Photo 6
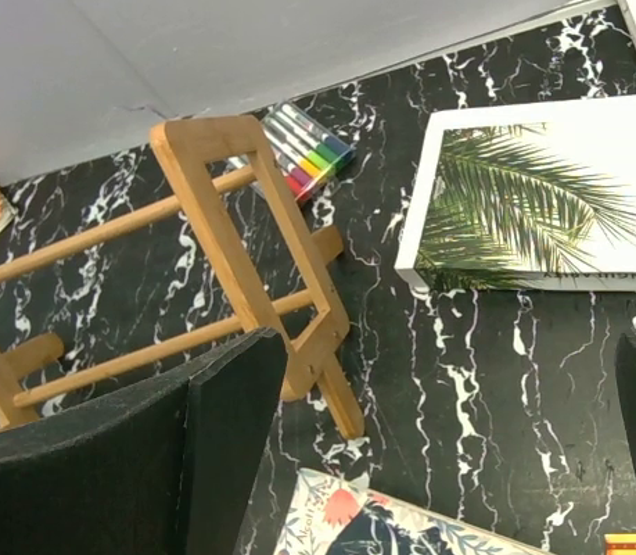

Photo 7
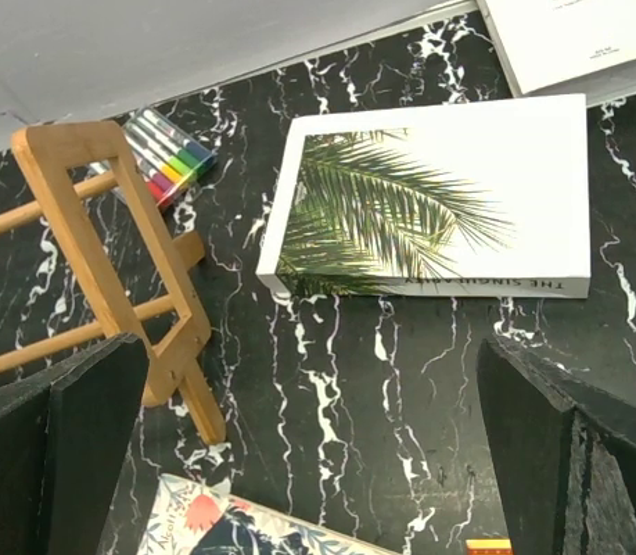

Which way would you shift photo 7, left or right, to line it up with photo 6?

Right

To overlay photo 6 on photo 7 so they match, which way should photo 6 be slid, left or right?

Left

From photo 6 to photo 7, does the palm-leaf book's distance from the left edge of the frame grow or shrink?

Shrink

